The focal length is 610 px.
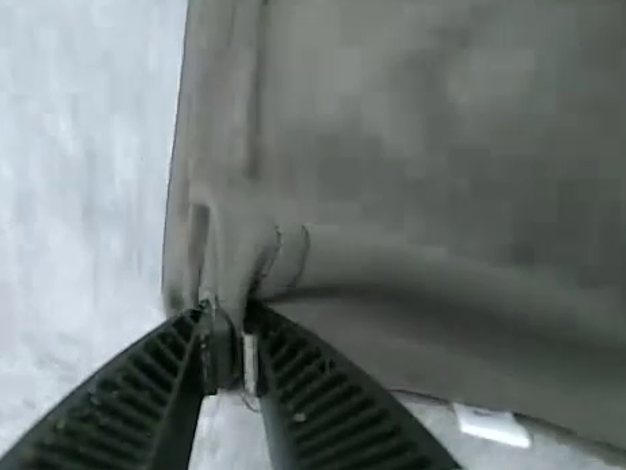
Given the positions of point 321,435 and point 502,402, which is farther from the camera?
point 502,402

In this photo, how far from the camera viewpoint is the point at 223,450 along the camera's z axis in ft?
0.67

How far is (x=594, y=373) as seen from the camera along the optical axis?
19.0 cm

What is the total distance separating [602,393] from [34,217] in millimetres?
178

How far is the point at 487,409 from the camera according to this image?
197 millimetres

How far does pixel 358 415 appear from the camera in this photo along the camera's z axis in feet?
0.31

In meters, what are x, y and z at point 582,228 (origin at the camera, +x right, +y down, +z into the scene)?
(0.075, -0.002, 0.182)

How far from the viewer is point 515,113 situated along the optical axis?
17.4 cm

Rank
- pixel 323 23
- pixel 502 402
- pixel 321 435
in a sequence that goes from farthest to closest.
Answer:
pixel 502 402, pixel 323 23, pixel 321 435

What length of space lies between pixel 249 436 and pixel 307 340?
4.13 inches

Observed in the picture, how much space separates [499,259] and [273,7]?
0.09m

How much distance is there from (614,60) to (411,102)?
0.181 feet

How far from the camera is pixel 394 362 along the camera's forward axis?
18.5 cm

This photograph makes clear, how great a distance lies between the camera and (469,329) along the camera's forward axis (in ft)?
0.60

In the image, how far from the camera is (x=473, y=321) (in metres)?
0.18

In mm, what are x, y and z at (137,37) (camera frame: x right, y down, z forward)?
(-50, -56, 170)

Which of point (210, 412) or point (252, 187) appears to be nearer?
point (252, 187)

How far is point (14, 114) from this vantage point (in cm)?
17.4

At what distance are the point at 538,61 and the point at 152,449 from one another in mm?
142

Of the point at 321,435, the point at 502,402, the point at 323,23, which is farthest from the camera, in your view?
the point at 502,402

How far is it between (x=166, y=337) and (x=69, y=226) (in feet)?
0.28

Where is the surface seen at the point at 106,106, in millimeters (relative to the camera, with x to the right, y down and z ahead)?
(-61, -38, 175)

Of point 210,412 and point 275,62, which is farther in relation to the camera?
point 210,412
